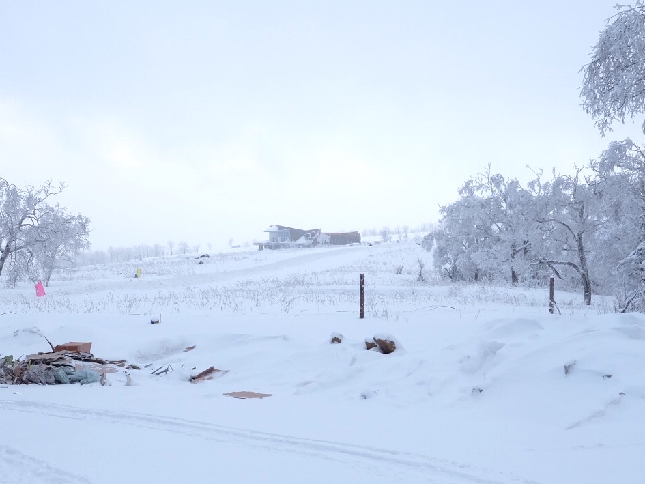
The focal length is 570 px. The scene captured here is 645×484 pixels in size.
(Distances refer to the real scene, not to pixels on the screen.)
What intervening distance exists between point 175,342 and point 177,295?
46.2ft

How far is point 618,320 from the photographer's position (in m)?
8.25

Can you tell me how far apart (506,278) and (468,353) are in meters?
31.6

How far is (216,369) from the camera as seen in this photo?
403 inches

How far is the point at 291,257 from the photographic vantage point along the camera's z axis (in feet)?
205

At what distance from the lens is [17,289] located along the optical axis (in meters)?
35.3

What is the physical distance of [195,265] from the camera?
2312 inches

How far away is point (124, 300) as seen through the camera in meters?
24.0

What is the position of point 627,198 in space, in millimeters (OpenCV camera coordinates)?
(14081, -1953, 25521)

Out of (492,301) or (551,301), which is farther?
(492,301)

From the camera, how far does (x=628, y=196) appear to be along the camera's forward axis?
25387 mm

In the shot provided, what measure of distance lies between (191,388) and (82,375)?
6.78 feet

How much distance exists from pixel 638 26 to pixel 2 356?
47.9ft

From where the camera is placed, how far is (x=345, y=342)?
1033 centimetres

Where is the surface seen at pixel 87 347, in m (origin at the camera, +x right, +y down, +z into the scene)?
(-4.59, 2.09, 11.51)

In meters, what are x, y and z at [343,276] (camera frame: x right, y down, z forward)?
(1.69, 2.69, 43.67)

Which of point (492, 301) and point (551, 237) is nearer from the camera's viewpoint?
point (492, 301)

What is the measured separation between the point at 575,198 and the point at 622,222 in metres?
3.61

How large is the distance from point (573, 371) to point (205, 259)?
6027 cm

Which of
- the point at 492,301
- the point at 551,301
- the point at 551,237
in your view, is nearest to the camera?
the point at 551,301

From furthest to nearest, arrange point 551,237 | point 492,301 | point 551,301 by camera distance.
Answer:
point 551,237 → point 492,301 → point 551,301

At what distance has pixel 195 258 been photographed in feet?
232
